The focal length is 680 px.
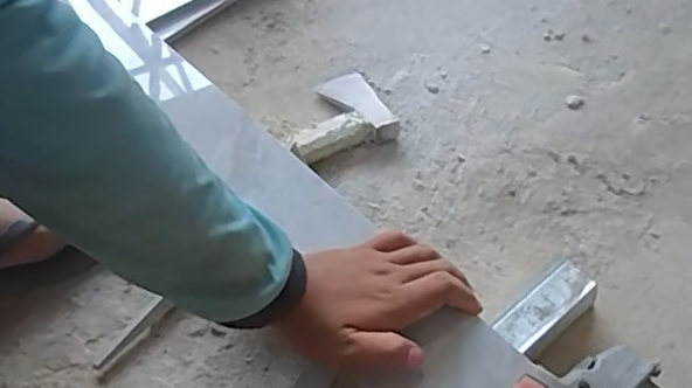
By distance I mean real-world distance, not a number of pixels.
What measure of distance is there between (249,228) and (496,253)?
244 mm

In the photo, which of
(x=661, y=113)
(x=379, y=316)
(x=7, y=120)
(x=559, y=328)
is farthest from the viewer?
(x=661, y=113)

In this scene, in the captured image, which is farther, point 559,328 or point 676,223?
point 676,223

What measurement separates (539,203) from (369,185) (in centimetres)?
15.5

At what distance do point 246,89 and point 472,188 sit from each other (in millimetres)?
264

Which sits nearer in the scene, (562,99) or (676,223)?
(676,223)

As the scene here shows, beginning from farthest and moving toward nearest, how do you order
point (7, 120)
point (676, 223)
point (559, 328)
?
point (676, 223), point (559, 328), point (7, 120)

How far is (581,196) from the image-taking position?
0.618 metres

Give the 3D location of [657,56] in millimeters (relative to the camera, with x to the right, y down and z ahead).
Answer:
(325, -143, 712)

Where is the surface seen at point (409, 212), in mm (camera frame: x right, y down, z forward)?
(58, 16, 621)

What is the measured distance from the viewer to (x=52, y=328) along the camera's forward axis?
575mm

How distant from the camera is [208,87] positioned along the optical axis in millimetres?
657

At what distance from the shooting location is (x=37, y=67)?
0.324 metres

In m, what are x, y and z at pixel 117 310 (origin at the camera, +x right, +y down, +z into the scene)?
(-0.195, 0.099, 0.582)

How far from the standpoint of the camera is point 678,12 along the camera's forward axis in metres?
0.748

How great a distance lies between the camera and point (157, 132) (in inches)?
15.23

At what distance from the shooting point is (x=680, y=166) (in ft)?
2.065

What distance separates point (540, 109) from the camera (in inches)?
26.89

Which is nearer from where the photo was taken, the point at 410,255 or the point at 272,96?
the point at 410,255

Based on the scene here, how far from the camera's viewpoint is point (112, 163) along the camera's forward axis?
0.366 m

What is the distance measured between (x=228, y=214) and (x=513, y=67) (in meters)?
0.409

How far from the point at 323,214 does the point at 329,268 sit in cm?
7.6

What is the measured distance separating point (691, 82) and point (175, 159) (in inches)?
21.39
